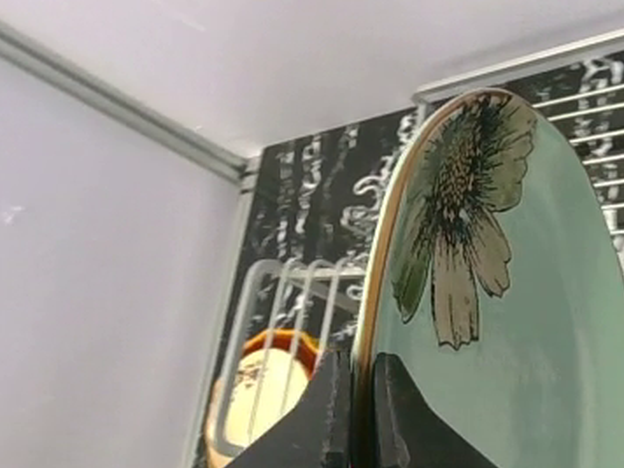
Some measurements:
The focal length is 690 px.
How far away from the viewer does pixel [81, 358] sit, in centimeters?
88.8
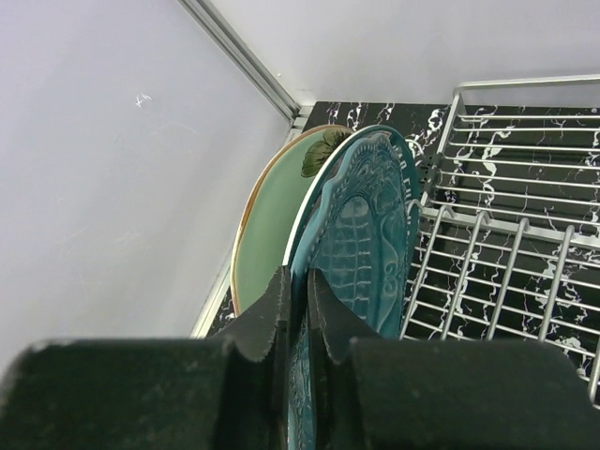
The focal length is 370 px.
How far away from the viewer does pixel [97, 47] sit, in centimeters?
52.2
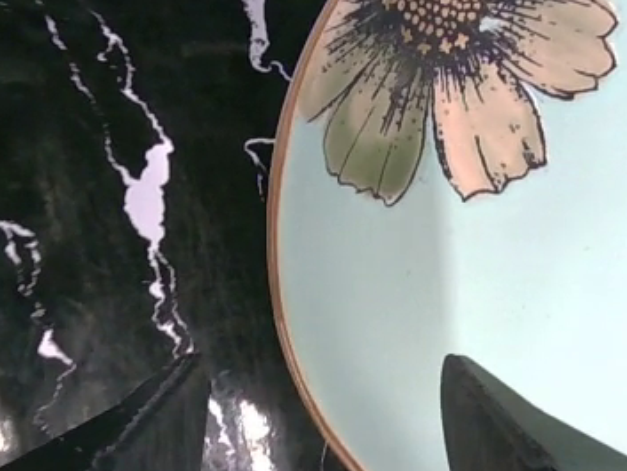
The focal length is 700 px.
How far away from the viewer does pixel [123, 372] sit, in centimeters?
20.5
